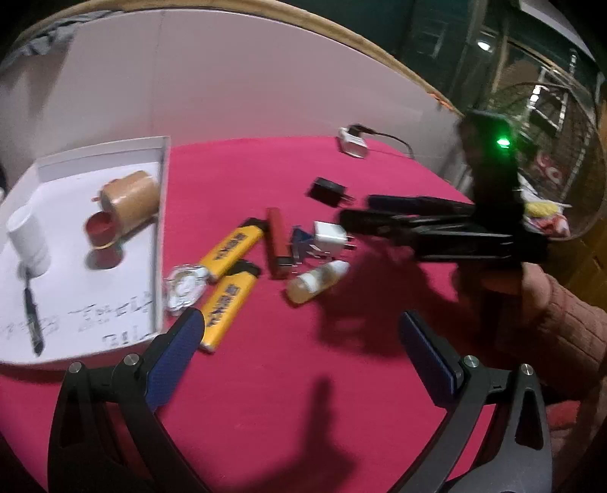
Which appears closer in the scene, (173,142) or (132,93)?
(132,93)

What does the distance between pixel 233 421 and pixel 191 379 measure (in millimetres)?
37

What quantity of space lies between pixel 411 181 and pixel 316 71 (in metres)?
0.312

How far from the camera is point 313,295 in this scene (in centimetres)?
18.1

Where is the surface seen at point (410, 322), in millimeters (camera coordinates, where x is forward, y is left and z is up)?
(96, -51, -34)

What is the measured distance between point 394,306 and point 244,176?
24.5cm

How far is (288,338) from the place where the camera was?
160 mm

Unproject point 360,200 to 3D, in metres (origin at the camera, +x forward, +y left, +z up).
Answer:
(0.331, -0.087, 0.071)

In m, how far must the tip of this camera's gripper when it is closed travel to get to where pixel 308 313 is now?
0.052

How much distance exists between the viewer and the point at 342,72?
422 millimetres

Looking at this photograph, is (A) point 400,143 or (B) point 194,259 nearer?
(B) point 194,259

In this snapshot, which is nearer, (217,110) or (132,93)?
(132,93)

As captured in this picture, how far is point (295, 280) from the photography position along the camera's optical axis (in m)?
0.177

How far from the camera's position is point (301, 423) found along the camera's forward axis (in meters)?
0.117

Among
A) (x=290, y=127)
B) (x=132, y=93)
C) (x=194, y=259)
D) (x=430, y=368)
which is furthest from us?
(x=290, y=127)

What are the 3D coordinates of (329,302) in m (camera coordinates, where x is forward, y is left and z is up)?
(0.191, -0.024, -0.045)

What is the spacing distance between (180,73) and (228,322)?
36.1 cm

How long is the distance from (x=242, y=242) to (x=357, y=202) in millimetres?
191

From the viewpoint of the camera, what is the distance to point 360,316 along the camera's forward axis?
0.616 ft

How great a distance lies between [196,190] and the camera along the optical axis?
258 millimetres

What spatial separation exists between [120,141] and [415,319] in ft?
1.285

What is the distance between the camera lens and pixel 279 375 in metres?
0.139

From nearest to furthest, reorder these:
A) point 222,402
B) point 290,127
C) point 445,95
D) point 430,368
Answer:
point 430,368, point 222,402, point 290,127, point 445,95

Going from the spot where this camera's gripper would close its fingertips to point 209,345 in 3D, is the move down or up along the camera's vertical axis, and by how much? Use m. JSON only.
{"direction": "down", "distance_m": 0.026}

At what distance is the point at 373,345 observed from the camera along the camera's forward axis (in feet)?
0.557

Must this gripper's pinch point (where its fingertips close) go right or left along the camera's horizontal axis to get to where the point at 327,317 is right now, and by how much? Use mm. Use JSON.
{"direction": "right", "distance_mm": 21}

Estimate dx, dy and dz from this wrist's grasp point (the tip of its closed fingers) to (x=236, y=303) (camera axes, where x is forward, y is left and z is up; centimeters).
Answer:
(2.8, 4.5, -0.4)
